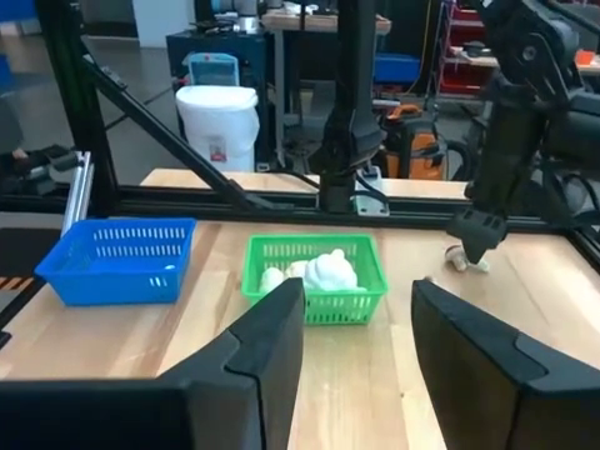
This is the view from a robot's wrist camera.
Depth of the surface at (595, 113) from the viewer (meters)? -> ~0.359 meters
Is the surface at (128, 23) at less than 2.3 meters from the camera? (Y/N) -> N
Tell me which of the surface at (454, 368) and the surface at (226, 45) is more distant from the lens. -> the surface at (226, 45)
So how far away from us is the surface at (494, 304) in this picture (meters)? -> ~0.480 meters
Check: the surface at (243, 194) nearer than 0.4 meters to camera? (Y/N) -> N
How much distance lies between the surface at (454, 368) and the surface at (143, 151), point to point (meters)? -> ~3.187 meters
At what distance from the camera does the surface at (143, 151) appear (meters)? -> ~2.991 meters
How far is the surface at (595, 113) from the surface at (226, 45) (meters)? -> ~2.395 meters
